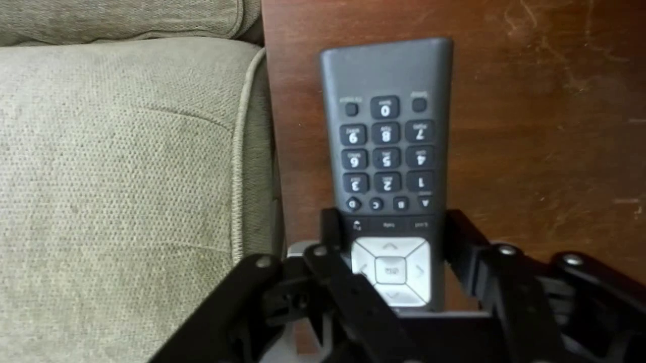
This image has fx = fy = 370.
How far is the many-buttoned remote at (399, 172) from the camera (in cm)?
14.7
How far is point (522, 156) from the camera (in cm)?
40.3
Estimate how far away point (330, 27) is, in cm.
35.7
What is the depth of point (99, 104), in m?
0.28
